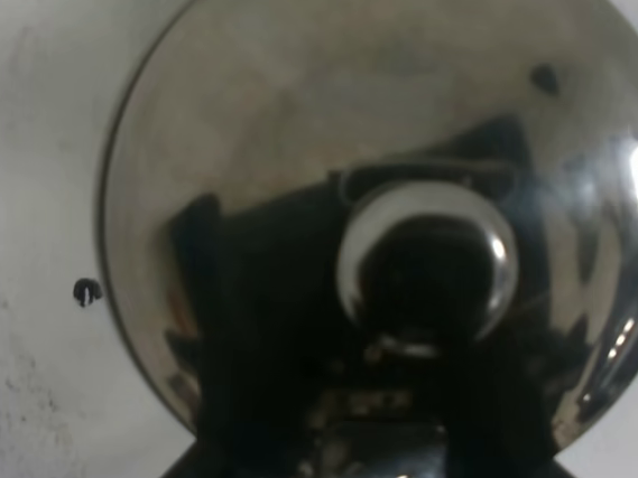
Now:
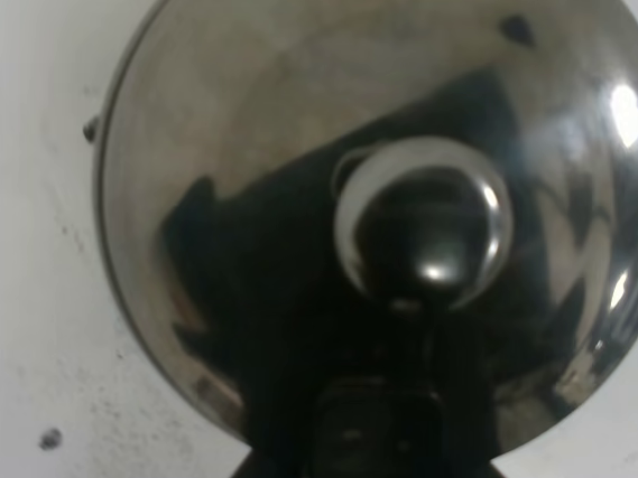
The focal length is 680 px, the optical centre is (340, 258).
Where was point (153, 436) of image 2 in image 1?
[28, 422]
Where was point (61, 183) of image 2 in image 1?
out of view
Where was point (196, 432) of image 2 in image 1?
[86, 424]
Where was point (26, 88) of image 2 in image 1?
out of view
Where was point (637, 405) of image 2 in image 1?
[635, 446]
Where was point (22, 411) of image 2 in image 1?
out of view
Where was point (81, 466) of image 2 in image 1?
out of view
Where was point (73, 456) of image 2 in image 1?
out of view
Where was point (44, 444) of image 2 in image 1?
out of view
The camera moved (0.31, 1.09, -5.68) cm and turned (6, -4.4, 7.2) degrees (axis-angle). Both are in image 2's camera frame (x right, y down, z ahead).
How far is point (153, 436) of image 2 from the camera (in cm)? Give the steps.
Match in image 1: (28, 422)
Lens distortion: small
With the camera's turn undone = (28, 422) rotated by (-6, 4.4, -7.2) degrees = (107, 528)
Shift in y = 528 − 436 = 92 px
Pixels from centre = 528 − 258 = 270 px
Depth = (focal length × move down − pixels from centre × move ahead) ÷ shift = (680 × 1.09 − 270 × (-5.68)) ÷ 92 = (741.2 − (-1533.6)) ÷ 92 = 2274.8 ÷ 92 = 24.7 cm
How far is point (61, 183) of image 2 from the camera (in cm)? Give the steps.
Match in image 1: out of view, so can't triangulate
Depth ≈ 23.5 cm
